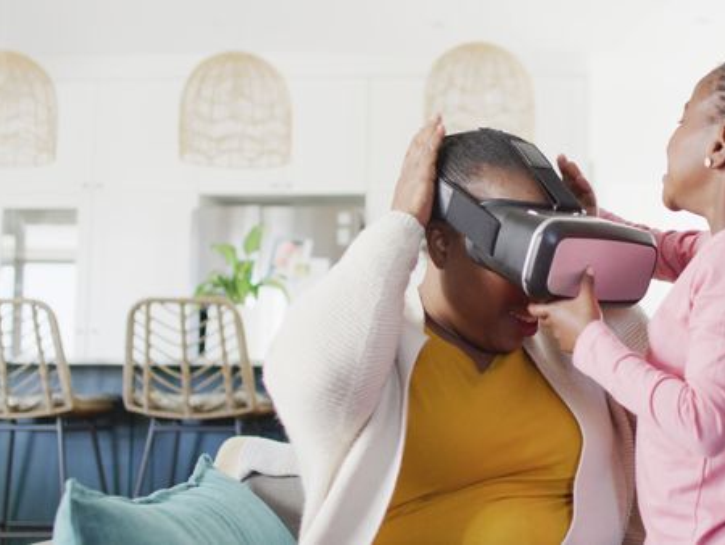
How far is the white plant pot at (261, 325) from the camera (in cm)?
360.5
